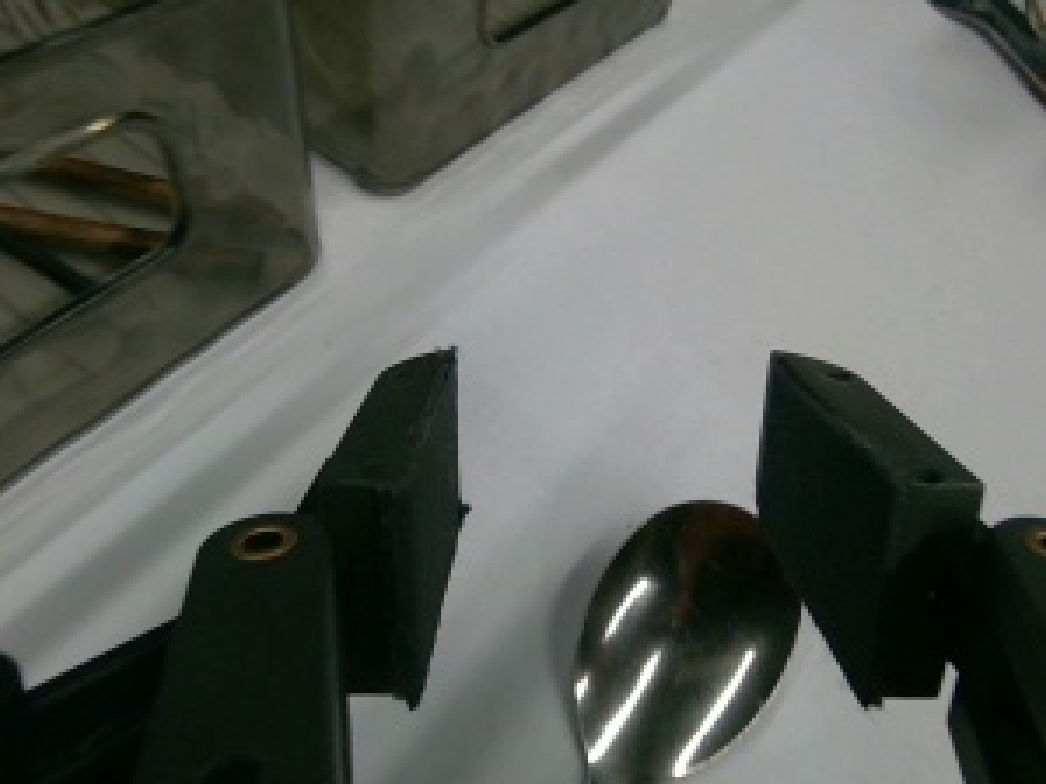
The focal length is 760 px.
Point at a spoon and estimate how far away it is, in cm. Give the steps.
Pixel: (690, 610)
Edges: (585, 618), (774, 681)
Apparent size = √((774 - 585)² + (681 - 618)²) = 199 px
True size ≈ 3.7 cm
Depth = focal length · true size / apparent size = 760 · 3.7 / 199 = 14.1 cm
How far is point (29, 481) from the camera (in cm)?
14.8
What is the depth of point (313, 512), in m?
0.072
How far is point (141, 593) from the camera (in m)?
0.139
